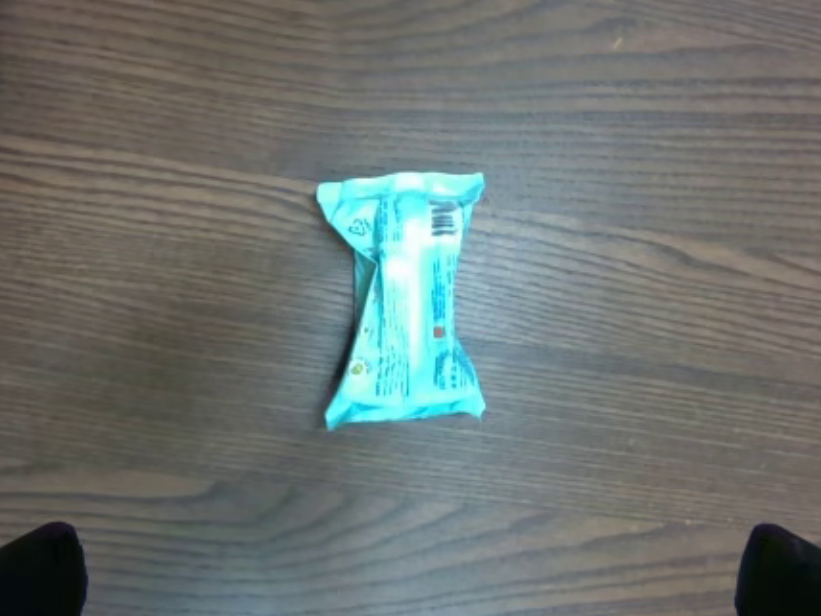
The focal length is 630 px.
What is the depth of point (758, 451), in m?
0.363
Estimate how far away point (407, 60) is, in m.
0.335
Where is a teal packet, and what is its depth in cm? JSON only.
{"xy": [401, 213], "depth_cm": 30.4}
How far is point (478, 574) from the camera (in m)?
0.344
